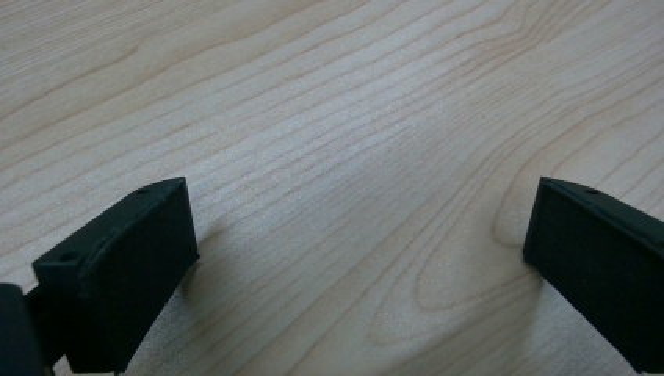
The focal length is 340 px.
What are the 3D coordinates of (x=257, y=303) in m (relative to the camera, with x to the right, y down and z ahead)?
(-0.020, 0.031, 0.091)

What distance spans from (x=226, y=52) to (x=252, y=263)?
0.264 feet

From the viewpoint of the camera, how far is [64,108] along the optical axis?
4.57 inches

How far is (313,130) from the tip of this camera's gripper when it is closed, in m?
0.026

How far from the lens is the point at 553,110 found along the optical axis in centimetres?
11.6

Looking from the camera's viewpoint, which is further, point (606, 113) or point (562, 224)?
point (606, 113)

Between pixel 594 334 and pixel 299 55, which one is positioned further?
pixel 299 55

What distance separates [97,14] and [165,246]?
4.69 inches

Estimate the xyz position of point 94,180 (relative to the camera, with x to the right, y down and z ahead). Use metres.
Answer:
(-0.074, -0.002, 0.105)

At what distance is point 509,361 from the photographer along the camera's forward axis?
8.5cm

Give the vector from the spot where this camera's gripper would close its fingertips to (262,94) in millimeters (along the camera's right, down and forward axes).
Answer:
(-34, -35, 7)

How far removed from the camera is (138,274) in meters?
0.063

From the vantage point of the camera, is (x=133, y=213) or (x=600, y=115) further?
(x=600, y=115)

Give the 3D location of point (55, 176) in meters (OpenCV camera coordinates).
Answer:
(-0.087, -0.004, 0.105)

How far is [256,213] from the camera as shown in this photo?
0.101 metres

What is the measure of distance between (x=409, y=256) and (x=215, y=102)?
0.082 metres

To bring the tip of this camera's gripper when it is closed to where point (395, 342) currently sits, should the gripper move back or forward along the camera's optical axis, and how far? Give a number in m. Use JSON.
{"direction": "back", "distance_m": 0.025}

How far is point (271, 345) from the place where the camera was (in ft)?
0.283

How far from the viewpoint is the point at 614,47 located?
0.128m

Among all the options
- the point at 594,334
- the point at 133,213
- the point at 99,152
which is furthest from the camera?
the point at 99,152

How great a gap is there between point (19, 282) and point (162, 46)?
0.294ft

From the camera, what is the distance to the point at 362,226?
0.099 m

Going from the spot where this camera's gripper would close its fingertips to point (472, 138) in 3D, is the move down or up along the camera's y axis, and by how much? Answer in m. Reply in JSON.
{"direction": "up", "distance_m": 0.018}

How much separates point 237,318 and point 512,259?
0.078 metres

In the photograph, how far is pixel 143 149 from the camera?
10.9cm

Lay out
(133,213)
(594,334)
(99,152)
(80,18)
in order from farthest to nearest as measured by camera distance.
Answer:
(80,18) > (99,152) > (594,334) > (133,213)

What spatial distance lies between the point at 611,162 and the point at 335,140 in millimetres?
89
